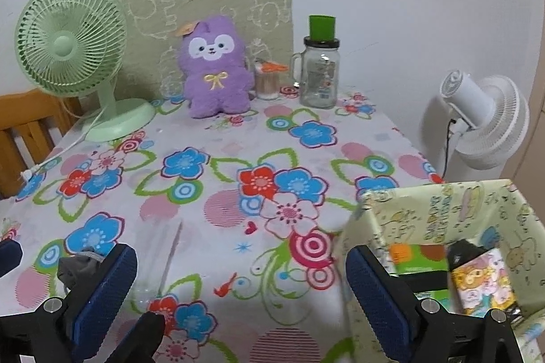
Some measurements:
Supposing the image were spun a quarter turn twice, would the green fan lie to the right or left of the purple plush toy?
Right
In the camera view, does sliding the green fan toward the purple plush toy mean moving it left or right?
Right
